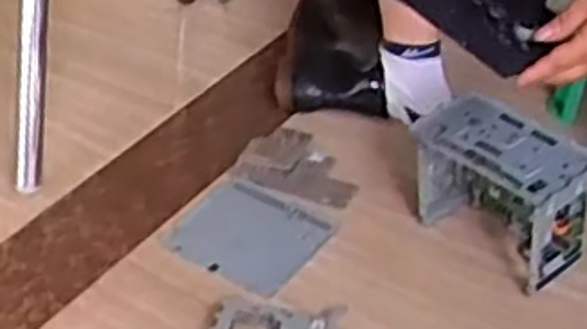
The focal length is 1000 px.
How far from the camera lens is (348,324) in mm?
1101

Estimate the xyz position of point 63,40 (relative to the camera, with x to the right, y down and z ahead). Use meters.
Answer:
(-0.393, -0.213, 1.722)

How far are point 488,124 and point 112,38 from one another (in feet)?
2.608

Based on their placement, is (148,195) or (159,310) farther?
(148,195)

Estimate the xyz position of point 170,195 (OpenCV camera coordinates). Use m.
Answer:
(-0.156, 0.039, 1.274)

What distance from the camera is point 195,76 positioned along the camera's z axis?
1.572m

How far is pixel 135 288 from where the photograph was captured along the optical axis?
1.168 metres

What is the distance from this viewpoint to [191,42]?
5.163ft

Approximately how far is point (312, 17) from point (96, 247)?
41.8 centimetres

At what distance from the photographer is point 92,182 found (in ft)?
4.222

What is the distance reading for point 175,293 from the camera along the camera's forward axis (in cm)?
115.4

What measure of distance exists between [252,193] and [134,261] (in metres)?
0.171

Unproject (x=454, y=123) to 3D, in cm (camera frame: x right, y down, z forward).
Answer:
(17.8, -4.6, 110.8)

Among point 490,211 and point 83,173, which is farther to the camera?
point 83,173

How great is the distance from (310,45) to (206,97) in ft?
0.533

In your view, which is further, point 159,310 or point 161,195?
point 161,195

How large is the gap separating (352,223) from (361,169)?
93 millimetres

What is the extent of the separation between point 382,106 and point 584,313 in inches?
14.32

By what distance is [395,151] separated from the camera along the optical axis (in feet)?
4.202

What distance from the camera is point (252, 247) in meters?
1.200

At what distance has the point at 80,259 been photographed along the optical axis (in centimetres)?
119.2
